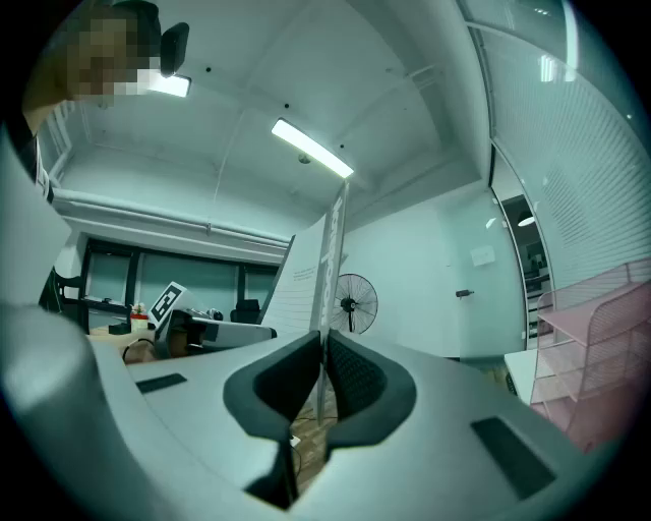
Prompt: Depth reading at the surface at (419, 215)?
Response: Approximately 2.08 meters

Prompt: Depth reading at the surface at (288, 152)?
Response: Approximately 2.01 meters

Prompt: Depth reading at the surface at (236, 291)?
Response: Approximately 2.19 meters

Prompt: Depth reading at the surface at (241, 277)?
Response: Approximately 2.24 meters

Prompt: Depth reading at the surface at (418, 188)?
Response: Approximately 2.14 meters

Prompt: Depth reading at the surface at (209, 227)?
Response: Approximately 1.50 meters

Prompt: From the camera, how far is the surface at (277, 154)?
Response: Approximately 2.00 meters

